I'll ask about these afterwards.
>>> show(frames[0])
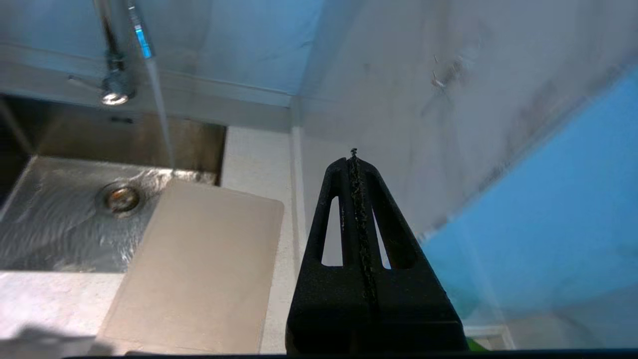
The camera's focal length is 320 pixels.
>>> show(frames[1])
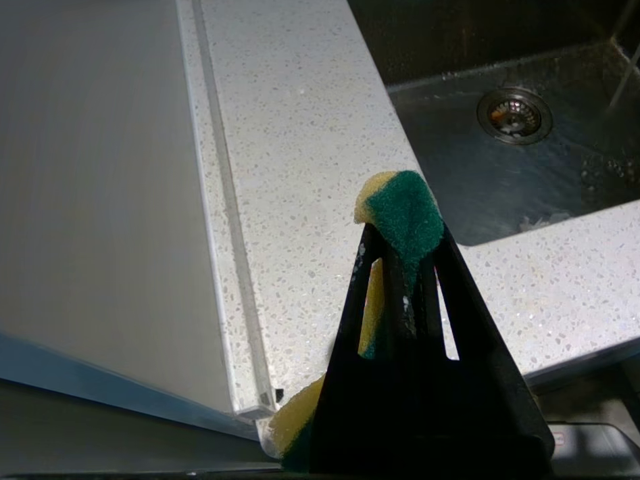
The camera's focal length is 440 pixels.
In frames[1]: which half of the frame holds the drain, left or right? right
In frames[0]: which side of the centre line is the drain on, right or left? left
